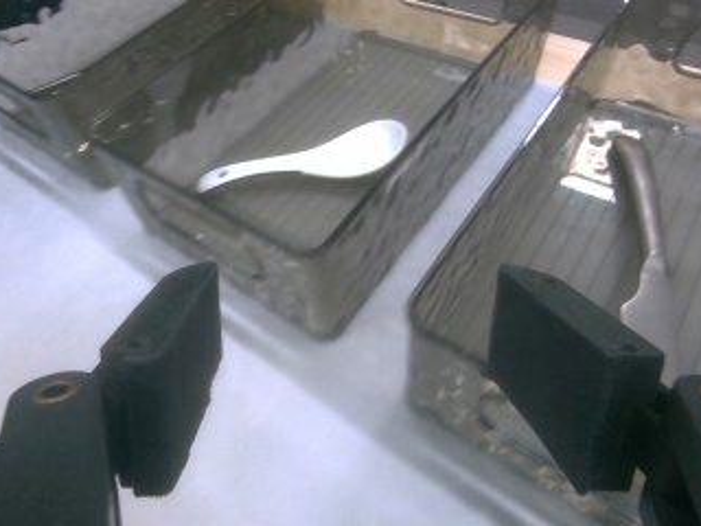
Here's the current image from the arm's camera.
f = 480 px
<question>The metal utensil at (640,213) is how far from the camera, in cm? Round it.</question>
<answer>~27 centimeters</answer>
<question>What's the 3D distance pixel (568,25) to the metal utensil at (640,213), in cm? Round it.</question>
<answer>~18 centimeters</answer>
<question>How much is the distance from pixel (605,31) to pixel (253,42), in cm? Round it.</question>
<answer>~20 centimeters</answer>
<question>Say which is more distant from the camera: pixel (288,42) or pixel (605,31).</question>
<answer>pixel (288,42)</answer>
